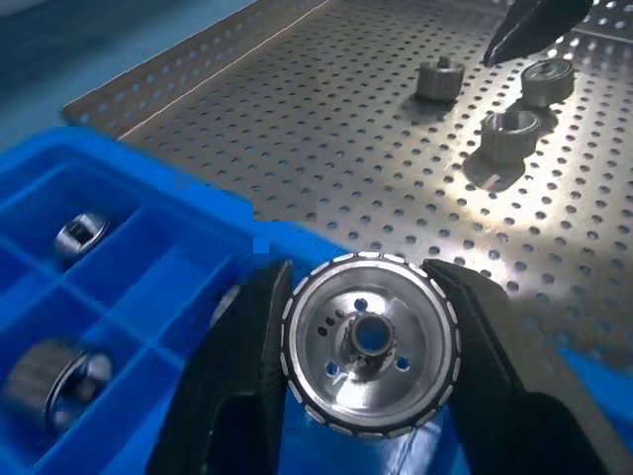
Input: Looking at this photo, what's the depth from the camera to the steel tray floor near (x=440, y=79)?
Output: 30.3 cm.
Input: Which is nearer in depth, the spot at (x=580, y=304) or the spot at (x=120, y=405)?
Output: The spot at (x=120, y=405).
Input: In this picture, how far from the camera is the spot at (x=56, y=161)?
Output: 20.0 cm.
